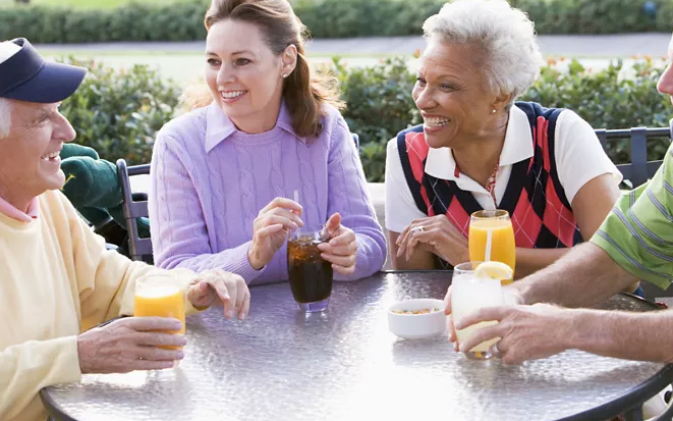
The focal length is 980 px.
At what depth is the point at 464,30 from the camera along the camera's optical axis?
3.04 meters

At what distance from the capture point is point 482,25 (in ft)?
10.00

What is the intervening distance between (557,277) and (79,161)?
179 cm

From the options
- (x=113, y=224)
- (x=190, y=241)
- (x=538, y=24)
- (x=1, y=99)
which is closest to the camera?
(x=1, y=99)

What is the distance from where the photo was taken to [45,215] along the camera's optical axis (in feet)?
8.57

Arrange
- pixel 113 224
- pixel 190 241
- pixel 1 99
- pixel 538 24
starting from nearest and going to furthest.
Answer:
1. pixel 1 99
2. pixel 190 241
3. pixel 113 224
4. pixel 538 24

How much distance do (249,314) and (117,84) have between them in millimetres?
3799

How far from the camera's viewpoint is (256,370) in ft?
7.30

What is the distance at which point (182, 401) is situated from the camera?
2073 millimetres

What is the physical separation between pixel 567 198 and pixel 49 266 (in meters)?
1.58

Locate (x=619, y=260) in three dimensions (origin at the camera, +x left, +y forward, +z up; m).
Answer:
(-0.75, 2.60, -0.13)

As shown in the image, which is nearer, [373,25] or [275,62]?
[275,62]

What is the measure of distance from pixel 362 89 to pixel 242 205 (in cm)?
271

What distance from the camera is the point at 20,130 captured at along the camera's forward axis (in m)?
2.37

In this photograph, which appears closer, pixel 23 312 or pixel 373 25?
pixel 23 312

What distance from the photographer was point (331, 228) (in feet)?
8.95

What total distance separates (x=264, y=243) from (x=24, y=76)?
32.3 inches

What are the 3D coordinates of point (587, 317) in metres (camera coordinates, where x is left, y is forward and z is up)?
(-0.54, 2.09, -0.23)

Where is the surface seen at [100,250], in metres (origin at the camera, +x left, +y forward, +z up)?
(0.66, 2.76, -0.11)

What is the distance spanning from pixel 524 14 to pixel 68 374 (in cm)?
185

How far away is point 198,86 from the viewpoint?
3.59m

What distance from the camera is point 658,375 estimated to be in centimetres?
204
